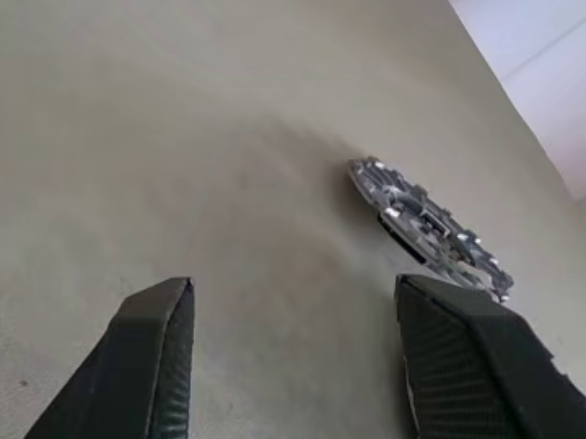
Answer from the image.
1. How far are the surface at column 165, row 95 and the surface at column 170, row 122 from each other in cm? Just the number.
1.5
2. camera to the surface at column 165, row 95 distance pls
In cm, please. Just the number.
24.6
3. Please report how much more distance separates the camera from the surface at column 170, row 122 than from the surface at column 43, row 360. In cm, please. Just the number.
9.4
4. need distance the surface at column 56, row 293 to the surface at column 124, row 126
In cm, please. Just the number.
7.9
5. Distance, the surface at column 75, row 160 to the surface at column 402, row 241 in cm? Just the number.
15.8
